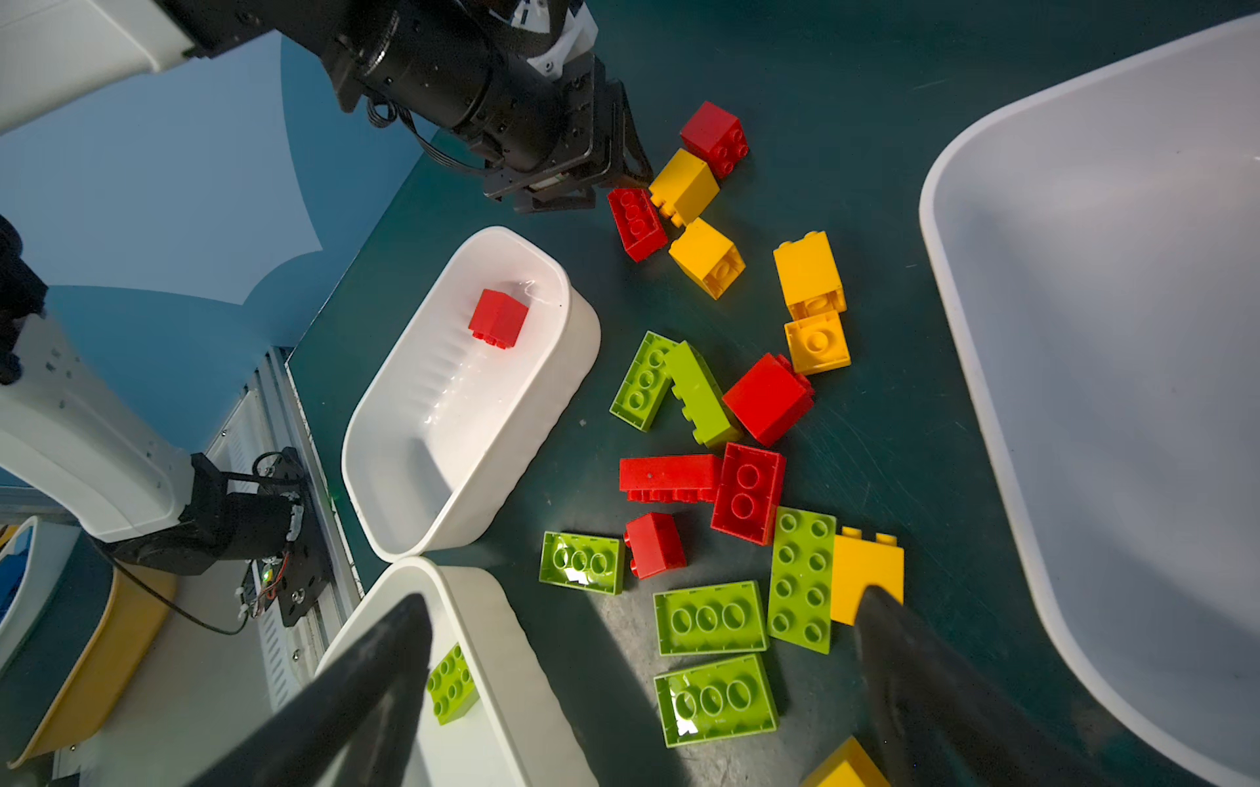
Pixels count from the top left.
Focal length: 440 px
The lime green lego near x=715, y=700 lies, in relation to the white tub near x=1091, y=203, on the left side of it in the image.
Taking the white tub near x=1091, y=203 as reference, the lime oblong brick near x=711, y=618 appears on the left side in the photo.
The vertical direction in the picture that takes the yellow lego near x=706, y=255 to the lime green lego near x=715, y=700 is down.
